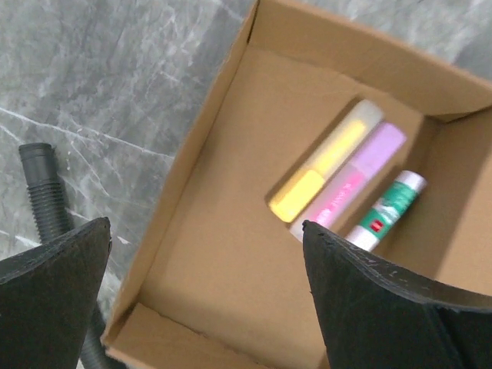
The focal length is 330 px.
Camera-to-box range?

~27.9 centimeters

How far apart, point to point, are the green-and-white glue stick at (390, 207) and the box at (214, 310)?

~16.6 centimeters

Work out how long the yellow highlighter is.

~11.8 centimeters

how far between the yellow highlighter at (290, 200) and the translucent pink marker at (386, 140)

~8.8 centimeters

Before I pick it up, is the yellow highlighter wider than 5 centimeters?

no

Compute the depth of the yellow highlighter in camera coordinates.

~26.0 centimeters

